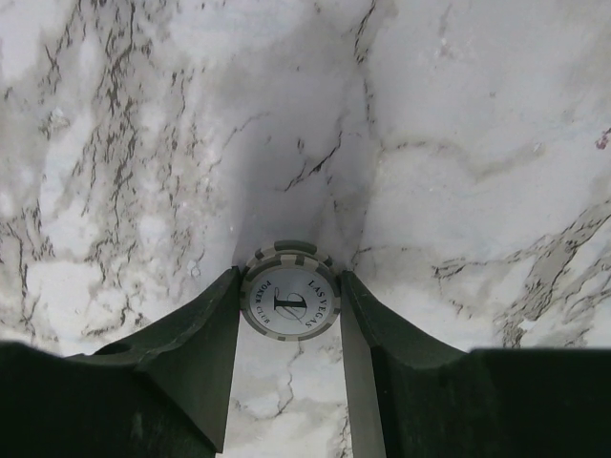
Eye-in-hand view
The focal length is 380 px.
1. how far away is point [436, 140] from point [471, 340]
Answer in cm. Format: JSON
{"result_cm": 9.6}
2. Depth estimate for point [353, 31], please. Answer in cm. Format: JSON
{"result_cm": 11.1}
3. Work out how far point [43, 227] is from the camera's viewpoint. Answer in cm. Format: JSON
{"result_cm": 14.0}
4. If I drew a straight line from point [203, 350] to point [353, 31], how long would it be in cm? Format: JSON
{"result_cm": 9.8}
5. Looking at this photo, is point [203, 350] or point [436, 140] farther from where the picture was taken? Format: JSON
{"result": "point [436, 140]"}
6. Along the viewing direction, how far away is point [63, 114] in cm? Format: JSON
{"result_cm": 12.1}
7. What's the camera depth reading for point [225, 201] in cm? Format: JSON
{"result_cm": 13.6}
